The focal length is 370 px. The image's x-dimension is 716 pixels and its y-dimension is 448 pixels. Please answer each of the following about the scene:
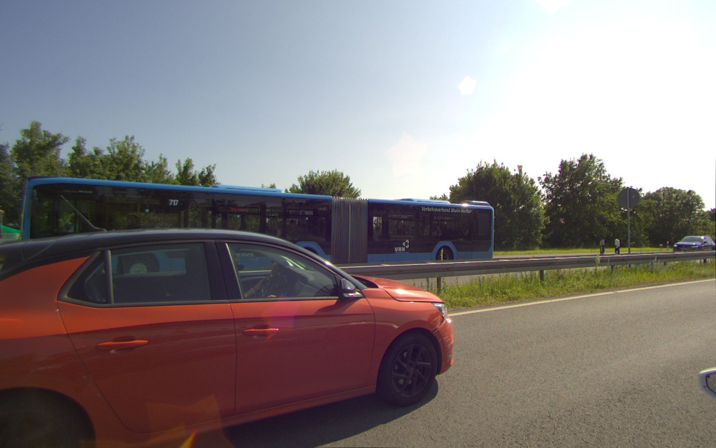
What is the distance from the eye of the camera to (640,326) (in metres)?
5.91

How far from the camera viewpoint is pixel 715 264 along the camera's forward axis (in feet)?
52.9

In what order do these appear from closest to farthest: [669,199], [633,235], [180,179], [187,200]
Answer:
[187,200]
[180,179]
[633,235]
[669,199]

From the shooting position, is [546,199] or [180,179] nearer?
[180,179]

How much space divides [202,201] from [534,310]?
9.89 m

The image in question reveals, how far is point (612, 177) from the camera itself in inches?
2317

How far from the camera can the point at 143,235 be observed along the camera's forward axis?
428 inches

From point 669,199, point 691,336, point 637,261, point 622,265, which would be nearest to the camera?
point 691,336

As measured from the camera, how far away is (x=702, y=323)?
20.2 feet

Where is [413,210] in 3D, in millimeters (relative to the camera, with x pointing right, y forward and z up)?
(2279, 15856, 688)

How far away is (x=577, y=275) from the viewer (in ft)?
36.3

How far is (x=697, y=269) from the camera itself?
14.0 m

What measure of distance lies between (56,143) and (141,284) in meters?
22.9

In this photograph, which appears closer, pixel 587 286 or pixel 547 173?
pixel 587 286

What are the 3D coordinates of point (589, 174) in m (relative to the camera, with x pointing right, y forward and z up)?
(31.41, 50.50, 6.84)

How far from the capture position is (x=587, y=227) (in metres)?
52.2

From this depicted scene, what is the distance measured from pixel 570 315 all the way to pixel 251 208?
11771 millimetres

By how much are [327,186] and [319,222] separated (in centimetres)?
2331

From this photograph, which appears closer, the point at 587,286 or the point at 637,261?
the point at 587,286

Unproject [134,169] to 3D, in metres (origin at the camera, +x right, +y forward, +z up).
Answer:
(-14.48, 23.48, 3.52)

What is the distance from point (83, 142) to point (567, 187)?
53.9 metres

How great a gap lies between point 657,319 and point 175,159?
28.3m

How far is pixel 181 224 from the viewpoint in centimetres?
1153
